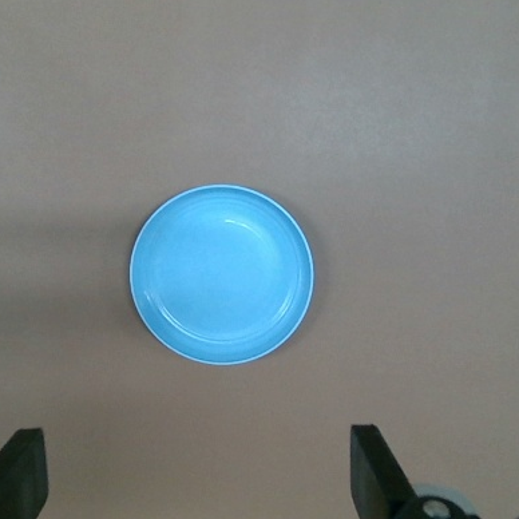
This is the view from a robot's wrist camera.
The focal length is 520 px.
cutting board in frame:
No
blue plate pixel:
(221, 274)
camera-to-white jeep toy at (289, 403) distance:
No white jeep toy visible
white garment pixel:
Not in this picture
